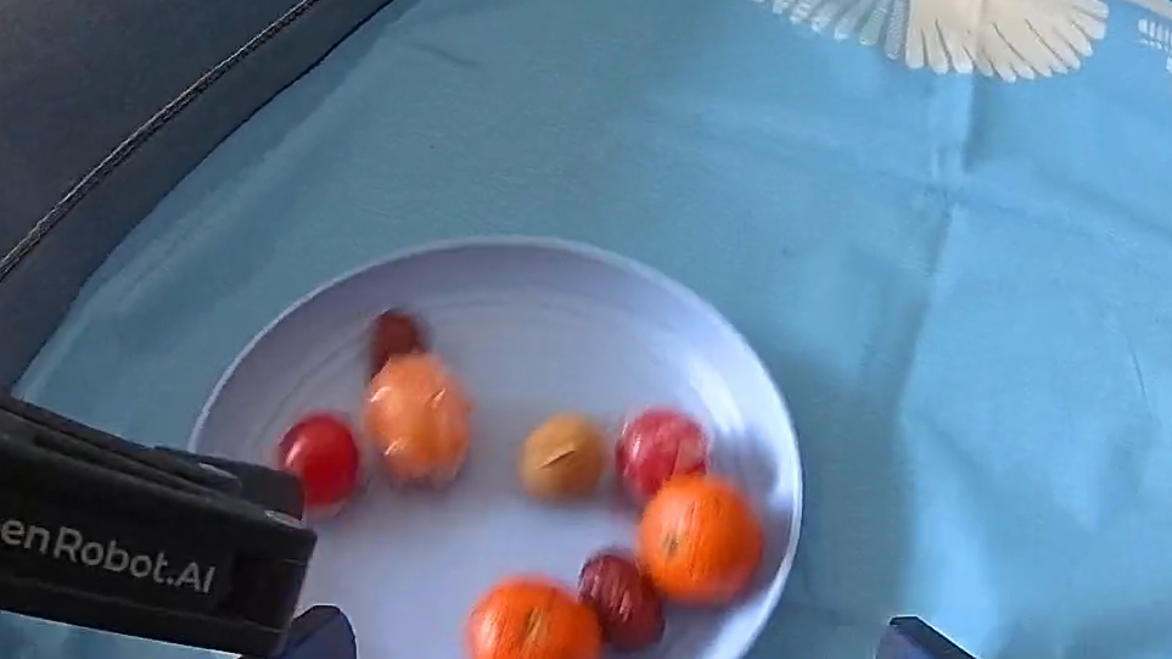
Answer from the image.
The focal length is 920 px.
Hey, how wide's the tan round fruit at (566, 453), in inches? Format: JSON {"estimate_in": 1.1}
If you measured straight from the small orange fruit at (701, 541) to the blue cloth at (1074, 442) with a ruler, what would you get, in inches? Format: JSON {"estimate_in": 6.4}
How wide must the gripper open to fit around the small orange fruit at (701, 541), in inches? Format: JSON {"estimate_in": 1.4}
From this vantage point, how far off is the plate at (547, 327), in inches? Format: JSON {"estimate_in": 13.0}
